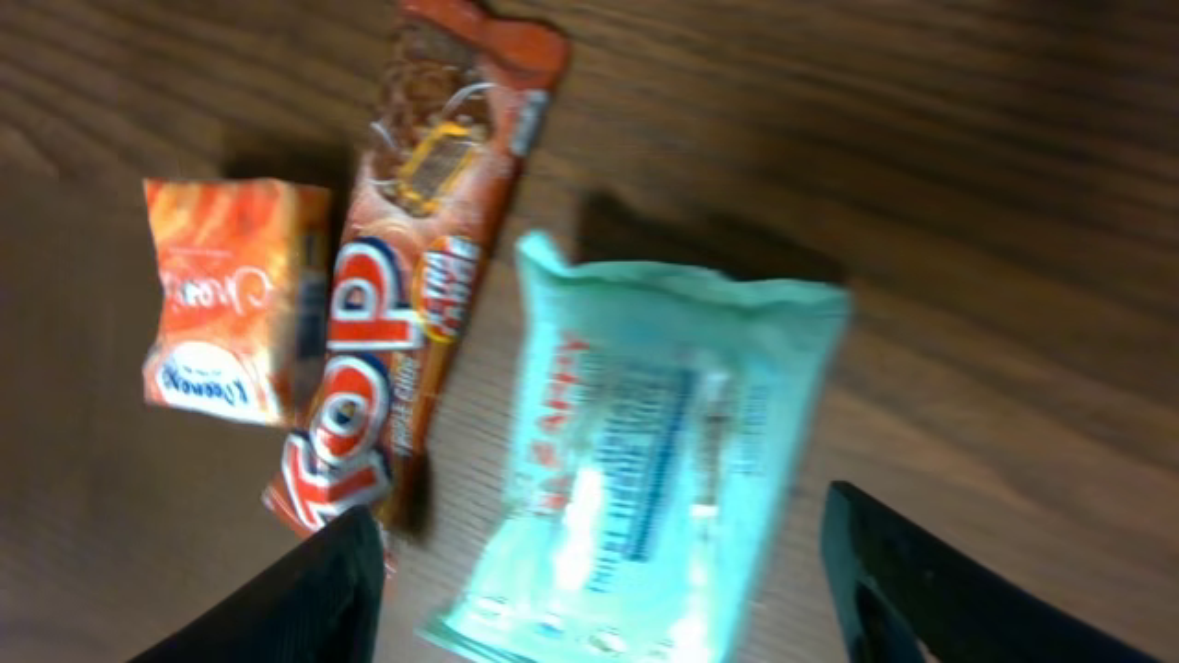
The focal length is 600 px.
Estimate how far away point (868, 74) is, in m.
0.15
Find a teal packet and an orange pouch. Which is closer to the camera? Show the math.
Teal packet: at (643, 488), depth ≈ 13.9 cm
Orange pouch: at (218, 293), depth ≈ 17.3 cm
Compare the depths: 13.9 < 17.3
Closer: teal packet
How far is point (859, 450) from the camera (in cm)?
15.8
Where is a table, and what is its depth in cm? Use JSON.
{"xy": [995, 166], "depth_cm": 14.4}
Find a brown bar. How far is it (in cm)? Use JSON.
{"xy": [417, 277], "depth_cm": 16.8}
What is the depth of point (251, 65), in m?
0.20
